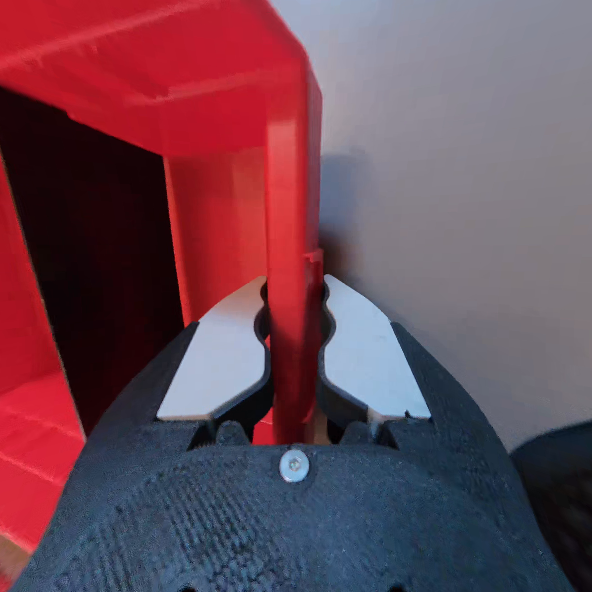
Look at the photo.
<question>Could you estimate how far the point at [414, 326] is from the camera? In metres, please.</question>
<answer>Roughly 0.138 m.</answer>
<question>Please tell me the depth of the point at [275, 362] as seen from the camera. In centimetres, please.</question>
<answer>Approximately 10.8 cm.</answer>
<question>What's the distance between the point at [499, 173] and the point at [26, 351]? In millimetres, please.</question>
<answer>approx 369 mm</answer>
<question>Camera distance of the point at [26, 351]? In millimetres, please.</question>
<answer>The camera is 225 mm from the point at [26, 351].</answer>
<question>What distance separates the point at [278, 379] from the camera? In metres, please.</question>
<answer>Approximately 0.109 m.</answer>
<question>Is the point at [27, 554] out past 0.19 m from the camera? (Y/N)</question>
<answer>Y</answer>
